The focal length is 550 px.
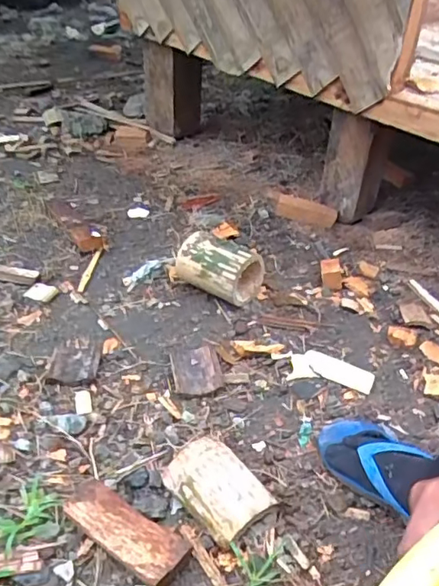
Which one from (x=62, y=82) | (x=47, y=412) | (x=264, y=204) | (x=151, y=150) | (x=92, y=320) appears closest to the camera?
(x=47, y=412)

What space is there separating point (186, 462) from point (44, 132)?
130.6cm

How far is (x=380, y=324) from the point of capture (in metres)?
0.978

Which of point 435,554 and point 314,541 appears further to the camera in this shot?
point 314,541

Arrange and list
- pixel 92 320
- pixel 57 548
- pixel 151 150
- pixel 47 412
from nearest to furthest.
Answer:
1. pixel 57 548
2. pixel 47 412
3. pixel 92 320
4. pixel 151 150

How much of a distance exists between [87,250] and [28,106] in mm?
960

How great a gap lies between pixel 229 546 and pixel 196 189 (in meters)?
0.974

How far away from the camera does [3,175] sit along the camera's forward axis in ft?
4.609

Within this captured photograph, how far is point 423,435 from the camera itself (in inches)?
30.00

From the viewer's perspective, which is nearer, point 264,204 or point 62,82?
point 264,204

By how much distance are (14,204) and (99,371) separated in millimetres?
634

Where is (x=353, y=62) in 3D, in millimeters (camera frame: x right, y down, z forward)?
(254, -436, 1066)

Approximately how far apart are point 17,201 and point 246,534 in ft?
3.256

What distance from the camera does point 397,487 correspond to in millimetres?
620

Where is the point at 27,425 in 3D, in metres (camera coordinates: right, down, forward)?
(-0.259, 0.179, 0.739)

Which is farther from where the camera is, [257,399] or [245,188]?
[245,188]

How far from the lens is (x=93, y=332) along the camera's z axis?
3.004 ft

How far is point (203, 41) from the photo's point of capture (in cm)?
135.6

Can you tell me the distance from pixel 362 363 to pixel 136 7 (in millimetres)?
1063

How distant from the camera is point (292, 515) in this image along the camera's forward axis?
2.131 ft

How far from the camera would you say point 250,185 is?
4.774 ft

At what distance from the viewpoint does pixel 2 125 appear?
1722 millimetres

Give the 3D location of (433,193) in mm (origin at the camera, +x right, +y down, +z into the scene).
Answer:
(573, -266, 1478)
